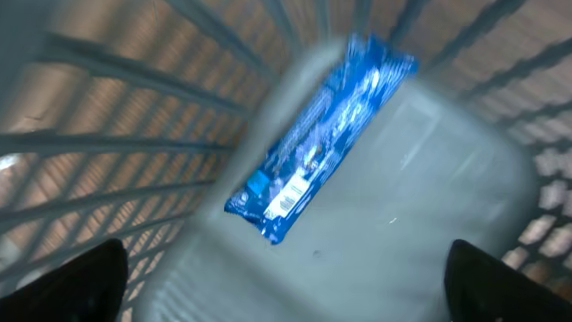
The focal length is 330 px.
To reach the blue packet, the hand has to go right.
The blue packet lies ahead of the gripper tips, along the gripper axis, by 19.4 centimeters.
